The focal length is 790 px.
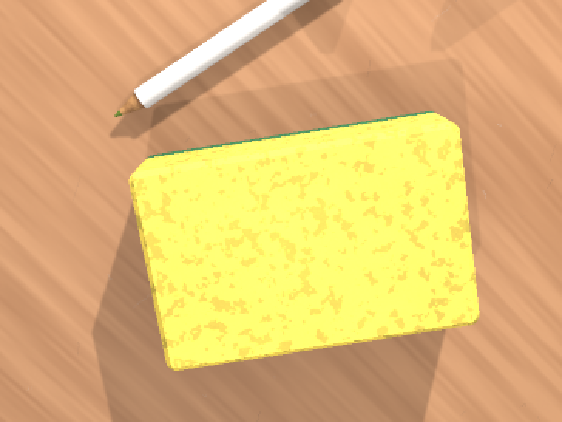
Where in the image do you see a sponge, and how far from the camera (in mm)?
(308, 240), 274 mm

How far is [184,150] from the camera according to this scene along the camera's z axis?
0.301m

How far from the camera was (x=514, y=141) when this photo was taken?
305mm

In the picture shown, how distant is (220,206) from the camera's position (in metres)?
0.271

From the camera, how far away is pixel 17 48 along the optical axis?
0.964 feet

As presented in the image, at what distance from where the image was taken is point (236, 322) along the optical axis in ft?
0.922

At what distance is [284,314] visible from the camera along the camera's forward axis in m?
0.281

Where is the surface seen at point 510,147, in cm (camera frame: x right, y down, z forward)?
(8.9, -2.5, 30.5)

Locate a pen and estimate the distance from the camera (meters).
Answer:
[238, 33], 0.286 meters

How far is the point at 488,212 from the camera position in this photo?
311 millimetres

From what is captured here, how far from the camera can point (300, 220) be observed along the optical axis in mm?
272

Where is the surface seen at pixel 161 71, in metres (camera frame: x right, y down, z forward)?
(-0.045, -0.052, 0.292)
